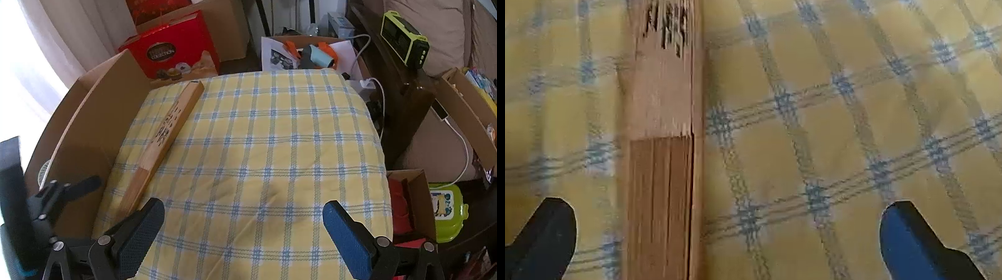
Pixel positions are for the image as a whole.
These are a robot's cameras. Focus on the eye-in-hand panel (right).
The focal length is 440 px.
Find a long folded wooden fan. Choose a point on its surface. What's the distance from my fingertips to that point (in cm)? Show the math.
Where the fingertips would meet: at (725, 200), depth ~ 13.1 cm
Long folded wooden fan: at (665, 141), depth ~ 17.7 cm
Forward = object depth - fingertip depth = 17.7 - 13.1 = 4.6 cm
Right of the fingertips ~ -2.4 cm
Down from the fingertips ~ -1.2 cm
Straight-line distance = sqrt(forward**2 + right**2 + down**2) = sqrt(4.6**2 + (-2.4)**2 + (-1.2)**2) = 5.3 cm
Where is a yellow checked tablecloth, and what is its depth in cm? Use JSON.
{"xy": [907, 84], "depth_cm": 19.4}
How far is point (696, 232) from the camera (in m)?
0.16
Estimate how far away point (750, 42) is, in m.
0.22
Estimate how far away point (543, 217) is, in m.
0.10
